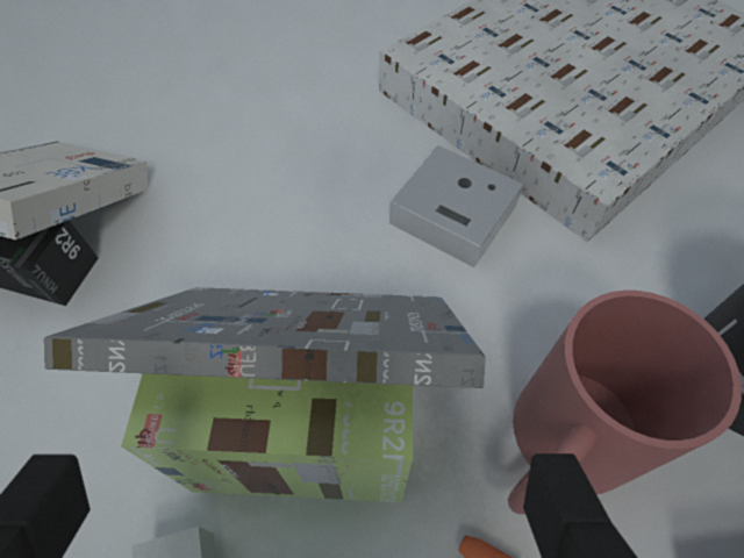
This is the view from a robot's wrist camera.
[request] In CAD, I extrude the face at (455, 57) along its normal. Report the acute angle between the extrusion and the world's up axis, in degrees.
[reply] 0°
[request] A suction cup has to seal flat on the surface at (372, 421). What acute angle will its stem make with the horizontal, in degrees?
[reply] 90°
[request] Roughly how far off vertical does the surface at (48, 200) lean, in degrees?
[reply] 0°
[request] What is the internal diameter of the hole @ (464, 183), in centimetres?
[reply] 1.0 cm
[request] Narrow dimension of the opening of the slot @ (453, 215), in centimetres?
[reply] 0.7 cm
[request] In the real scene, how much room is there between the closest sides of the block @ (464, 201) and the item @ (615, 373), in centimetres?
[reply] 8.2 cm
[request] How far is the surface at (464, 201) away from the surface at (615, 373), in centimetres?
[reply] 13.9 cm
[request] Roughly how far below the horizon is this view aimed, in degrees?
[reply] 58°
